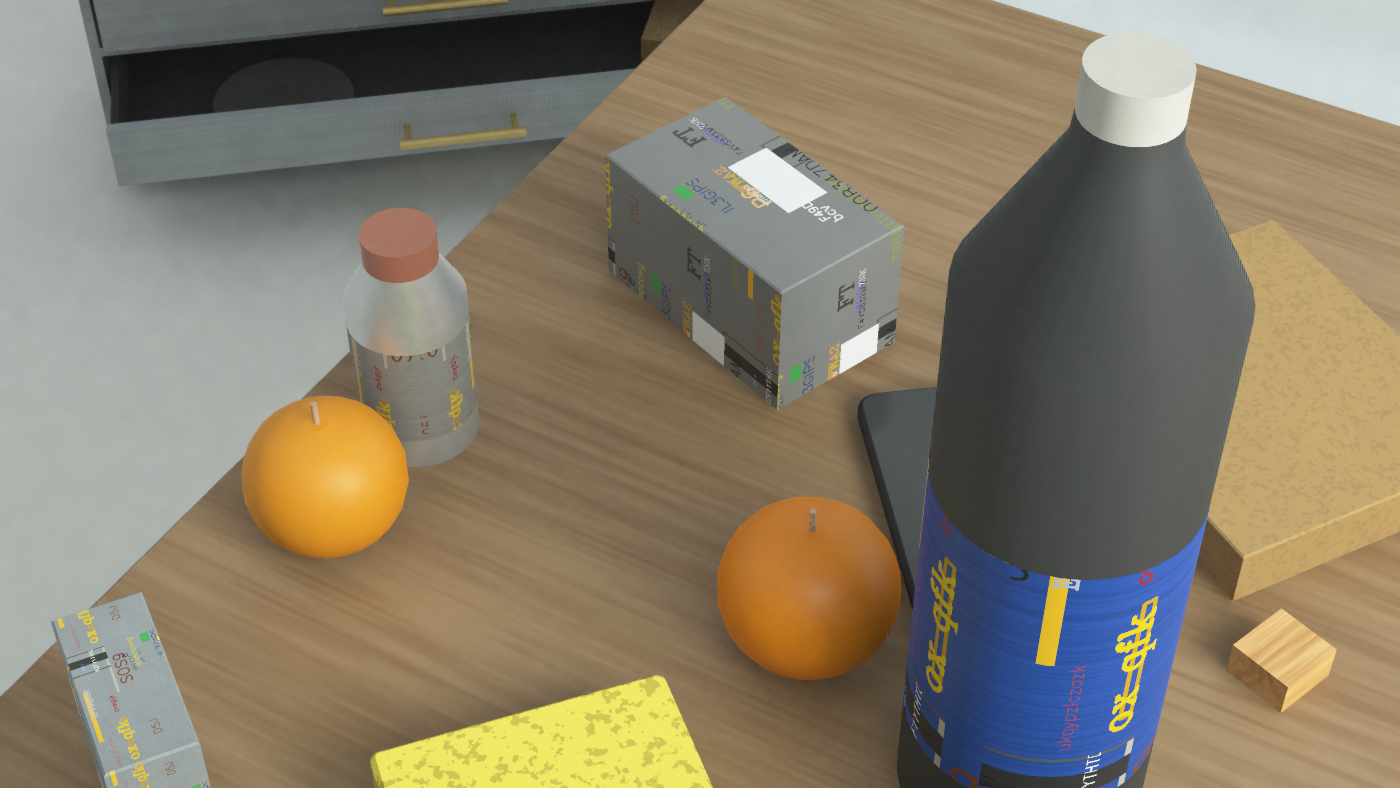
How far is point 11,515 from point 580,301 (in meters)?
1.318

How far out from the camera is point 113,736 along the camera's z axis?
0.701 meters

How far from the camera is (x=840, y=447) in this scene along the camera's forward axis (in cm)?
92.0

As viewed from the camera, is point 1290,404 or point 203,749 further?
point 1290,404

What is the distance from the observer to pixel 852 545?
0.799m

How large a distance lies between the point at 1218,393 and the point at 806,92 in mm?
505

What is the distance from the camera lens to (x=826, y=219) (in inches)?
36.31

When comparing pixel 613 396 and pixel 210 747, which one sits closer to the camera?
pixel 210 747

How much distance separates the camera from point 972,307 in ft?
2.055

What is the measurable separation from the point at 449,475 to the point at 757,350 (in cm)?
13.8

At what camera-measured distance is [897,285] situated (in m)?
0.942

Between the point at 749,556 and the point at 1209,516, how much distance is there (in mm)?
188

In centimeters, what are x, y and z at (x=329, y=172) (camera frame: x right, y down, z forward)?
(-42.3, -25.3, 252.8)

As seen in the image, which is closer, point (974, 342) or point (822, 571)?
point (974, 342)

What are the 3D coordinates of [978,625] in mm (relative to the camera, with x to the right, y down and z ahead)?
(87, 72, 693)

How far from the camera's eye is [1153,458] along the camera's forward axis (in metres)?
0.629

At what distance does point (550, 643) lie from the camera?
84.4cm
